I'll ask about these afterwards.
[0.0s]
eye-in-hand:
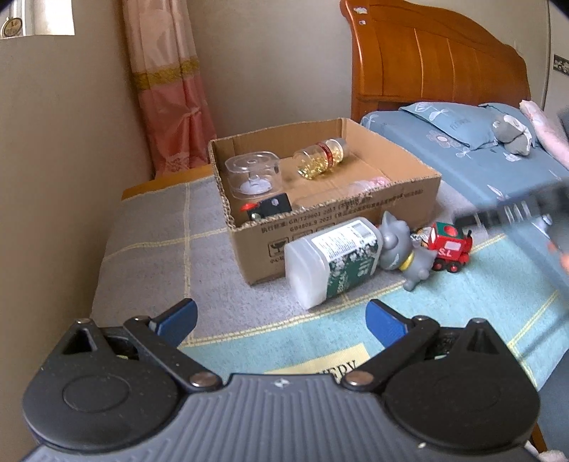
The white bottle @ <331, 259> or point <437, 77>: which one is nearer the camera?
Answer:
white bottle @ <331, 259>
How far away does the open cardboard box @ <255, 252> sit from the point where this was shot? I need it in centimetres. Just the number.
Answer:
23.7
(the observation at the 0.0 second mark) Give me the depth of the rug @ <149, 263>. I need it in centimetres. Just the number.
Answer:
29.6
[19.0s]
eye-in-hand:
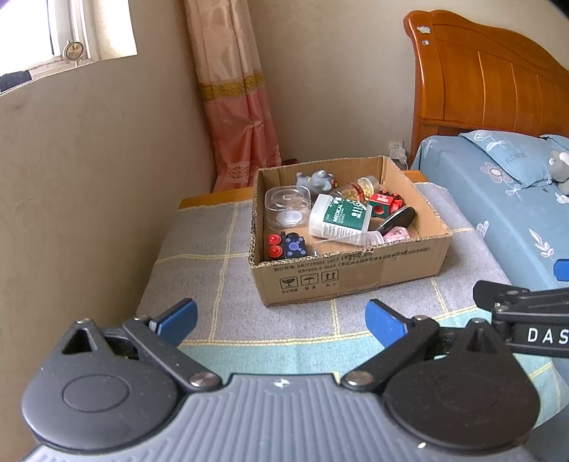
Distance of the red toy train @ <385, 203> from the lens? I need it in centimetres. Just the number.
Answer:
38.5
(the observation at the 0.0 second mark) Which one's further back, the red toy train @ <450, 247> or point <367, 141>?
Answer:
point <367, 141>
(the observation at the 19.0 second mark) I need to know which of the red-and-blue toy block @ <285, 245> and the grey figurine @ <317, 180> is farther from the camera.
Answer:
grey figurine
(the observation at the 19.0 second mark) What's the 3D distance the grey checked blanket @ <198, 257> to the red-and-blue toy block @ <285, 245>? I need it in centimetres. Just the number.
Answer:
15.4
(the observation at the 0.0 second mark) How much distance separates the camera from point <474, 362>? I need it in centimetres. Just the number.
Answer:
5.2
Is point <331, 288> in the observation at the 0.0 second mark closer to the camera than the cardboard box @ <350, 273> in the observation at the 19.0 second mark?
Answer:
Yes
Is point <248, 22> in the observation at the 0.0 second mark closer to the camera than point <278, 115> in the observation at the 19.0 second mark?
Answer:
Yes
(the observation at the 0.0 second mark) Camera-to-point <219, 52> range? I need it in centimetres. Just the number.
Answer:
90.4
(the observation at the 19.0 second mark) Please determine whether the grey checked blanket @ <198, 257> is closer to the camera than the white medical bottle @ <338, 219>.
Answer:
No
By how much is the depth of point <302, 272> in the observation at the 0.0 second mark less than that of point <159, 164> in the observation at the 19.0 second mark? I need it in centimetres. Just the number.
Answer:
34.6
